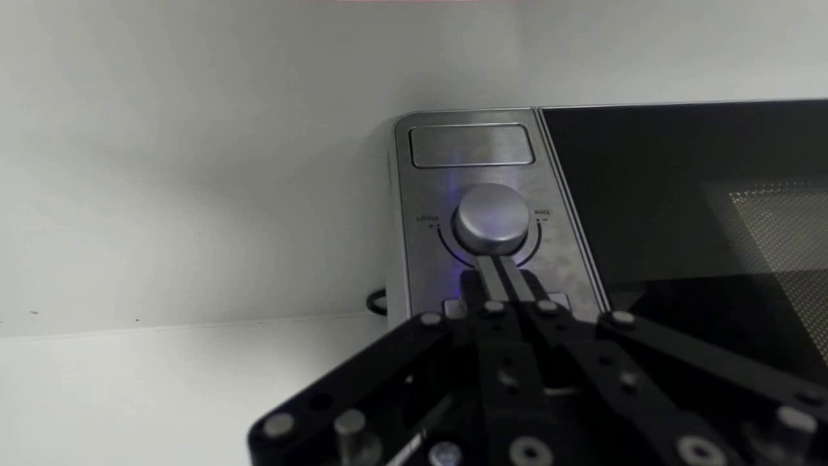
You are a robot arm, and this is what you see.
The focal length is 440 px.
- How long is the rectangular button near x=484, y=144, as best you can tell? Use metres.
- 0.06 m
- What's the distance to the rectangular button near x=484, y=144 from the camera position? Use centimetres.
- 22 cm
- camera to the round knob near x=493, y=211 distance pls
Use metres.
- 0.18 m
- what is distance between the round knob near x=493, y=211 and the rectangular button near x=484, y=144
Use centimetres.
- 5 cm
